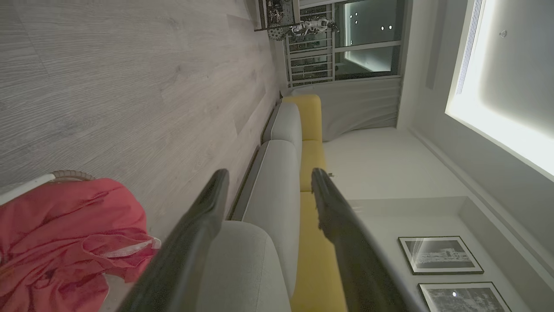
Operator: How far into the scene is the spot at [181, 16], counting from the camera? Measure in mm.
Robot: 862
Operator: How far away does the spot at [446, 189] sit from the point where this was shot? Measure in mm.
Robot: 2413
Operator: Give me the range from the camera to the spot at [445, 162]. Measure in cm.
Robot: 279.1
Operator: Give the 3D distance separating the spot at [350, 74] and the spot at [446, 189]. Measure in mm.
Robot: 2370
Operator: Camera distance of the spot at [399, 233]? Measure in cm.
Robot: 227.8
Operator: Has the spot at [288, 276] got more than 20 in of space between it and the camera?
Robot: yep
